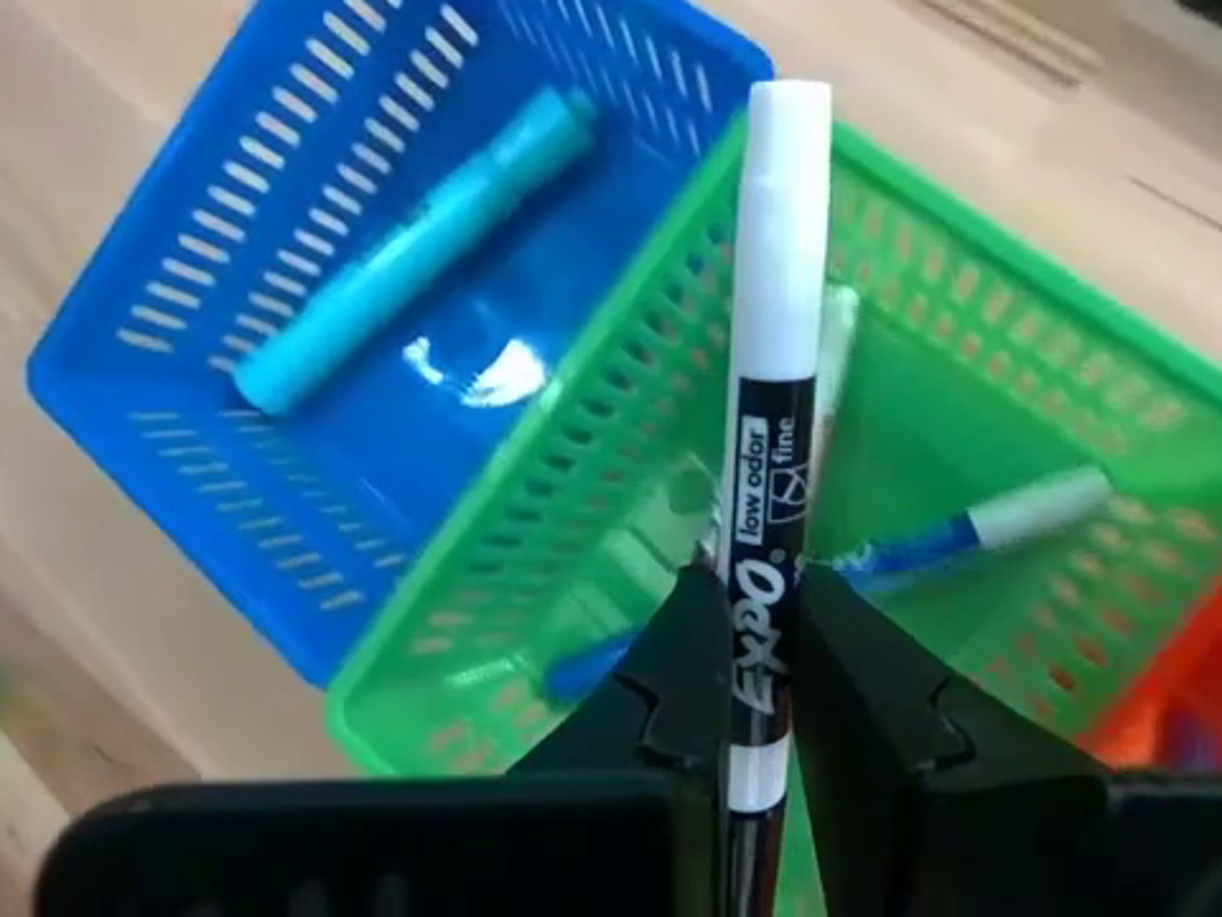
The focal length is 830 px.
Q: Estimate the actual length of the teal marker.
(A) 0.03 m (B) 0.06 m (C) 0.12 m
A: C
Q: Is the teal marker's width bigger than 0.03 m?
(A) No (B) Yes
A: A
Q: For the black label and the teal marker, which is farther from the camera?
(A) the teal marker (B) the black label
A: A
